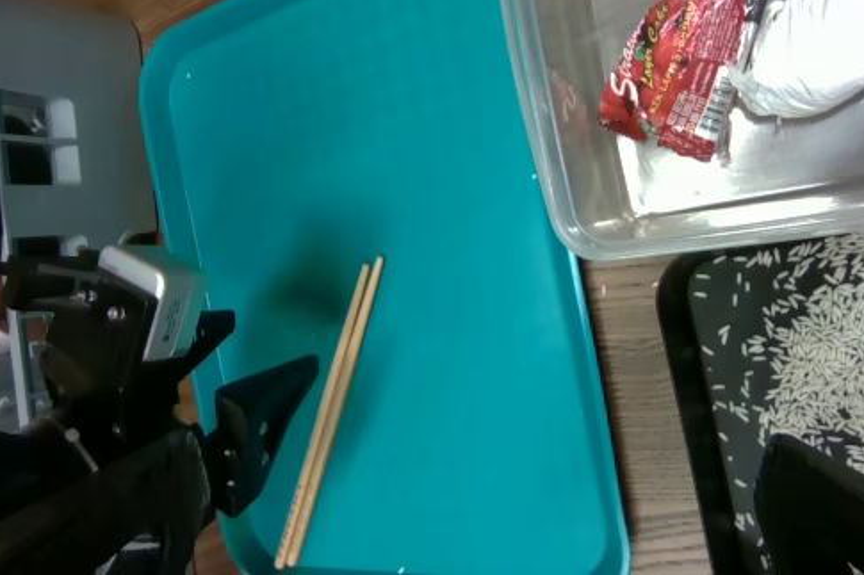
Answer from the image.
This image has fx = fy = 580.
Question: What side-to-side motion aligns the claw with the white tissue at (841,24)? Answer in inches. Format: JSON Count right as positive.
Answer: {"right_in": 5.5}

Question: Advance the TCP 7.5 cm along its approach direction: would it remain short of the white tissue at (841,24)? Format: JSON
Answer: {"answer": true}

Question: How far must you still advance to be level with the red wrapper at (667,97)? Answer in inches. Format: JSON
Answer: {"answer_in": 8.1}

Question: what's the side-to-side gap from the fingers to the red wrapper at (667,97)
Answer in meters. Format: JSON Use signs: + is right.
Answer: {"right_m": 0.088}

